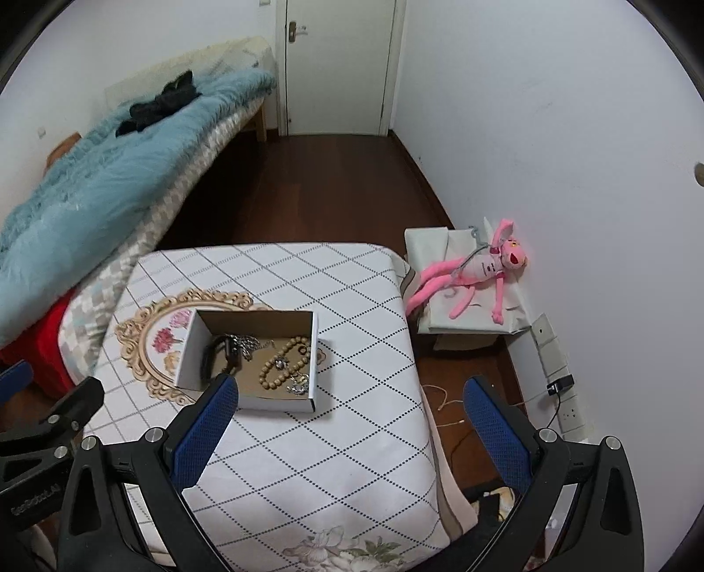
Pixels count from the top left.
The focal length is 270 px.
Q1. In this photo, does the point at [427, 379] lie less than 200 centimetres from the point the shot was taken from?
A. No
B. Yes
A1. B

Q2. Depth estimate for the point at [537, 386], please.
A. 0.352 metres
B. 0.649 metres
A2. B

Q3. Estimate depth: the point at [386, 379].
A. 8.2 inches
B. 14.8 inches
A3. B

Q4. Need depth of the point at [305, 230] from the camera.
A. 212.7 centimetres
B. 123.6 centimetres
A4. B

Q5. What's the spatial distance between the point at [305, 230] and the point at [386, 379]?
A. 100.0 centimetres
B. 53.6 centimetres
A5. A

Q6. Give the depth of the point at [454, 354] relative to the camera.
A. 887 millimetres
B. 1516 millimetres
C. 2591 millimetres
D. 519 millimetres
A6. A

